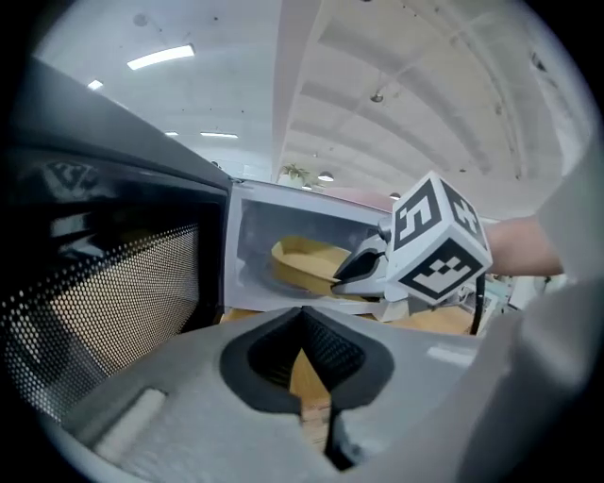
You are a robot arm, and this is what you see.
### Is the spot at <348, 309> at less than 10 centimeters from the camera? True or false?
False.

### Is the spot at <415, 162> at less than 800 centimeters from the camera? True or false?
True.

### Is the spot at <364, 251> at less than 30 centimeters from the camera? True or false?
True.

### Is the spot at <319, 106> at less than 400 centimeters from the camera? True or false?
True.

### Is the spot at <375, 141> at less than 200 centimeters from the camera? True or false?
False.

### Is the spot at <197, 267> at less than 24 centimeters from the camera? True or false?
True.

### How far is the spot at <327, 209> from me, looking through this camera? Give it in cm. Tell me briefly.
It's roughly 23.4 centimeters from the lens.

### Give the 3D distance separating the spot at <197, 267> and the spot at <415, 162>. Give it in cm. Tell me briefly.
~572.7 centimeters

